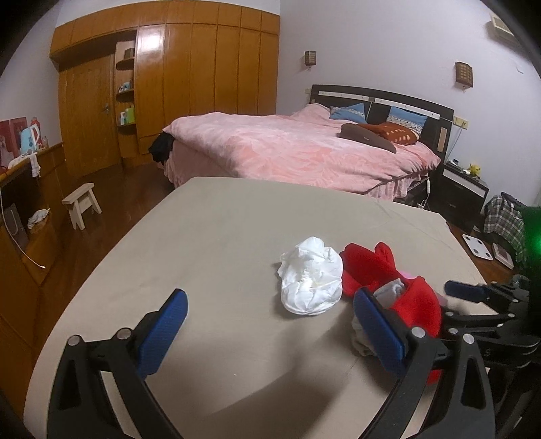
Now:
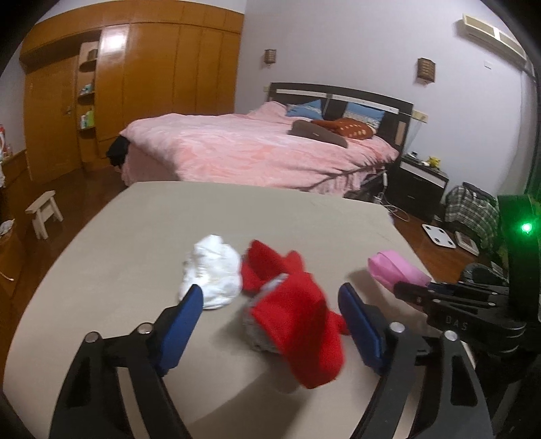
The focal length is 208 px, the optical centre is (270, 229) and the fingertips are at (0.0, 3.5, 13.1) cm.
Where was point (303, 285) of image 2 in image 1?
[424, 290]
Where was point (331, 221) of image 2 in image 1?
[402, 227]
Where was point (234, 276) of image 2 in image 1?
[339, 281]
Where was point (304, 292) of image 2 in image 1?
[425, 297]
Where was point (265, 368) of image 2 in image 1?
[366, 373]
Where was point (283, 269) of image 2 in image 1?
[394, 274]
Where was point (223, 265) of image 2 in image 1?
[329, 269]
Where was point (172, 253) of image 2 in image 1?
[251, 254]
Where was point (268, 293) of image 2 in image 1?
[398, 296]
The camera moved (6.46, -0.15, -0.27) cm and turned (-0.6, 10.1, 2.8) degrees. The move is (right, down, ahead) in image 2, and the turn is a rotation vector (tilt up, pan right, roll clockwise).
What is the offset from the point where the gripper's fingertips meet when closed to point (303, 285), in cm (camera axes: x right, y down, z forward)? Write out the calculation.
Match in image 1: (424, 290)
Lens distortion: too large to triangulate
Depth ≈ 12.8 cm
Right of the camera ≈ 2.1 cm
Down from the camera ≈ 3.6 cm
From the fingertips = (right, down, depth) - fingertips = (2.1, 3.6, 12.8) - (0.0, 3.5, 13.1) = (2.1, 0.1, -0.3) cm
Between the fingers? maybe
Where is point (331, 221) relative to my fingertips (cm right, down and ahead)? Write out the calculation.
Match in image 1: (402, 227)
Lens distortion: too large to triangulate
Depth ≈ 33.7 cm
Right of the camera ≈ 10.1 cm
Down from the camera ≈ -1.5 cm
From the fingertips = (right, down, depth) - fingertips = (10.1, -1.5, 33.7) - (0.0, 3.5, 13.1) = (10.1, -5.0, 20.6) cm
Between the fingers? no
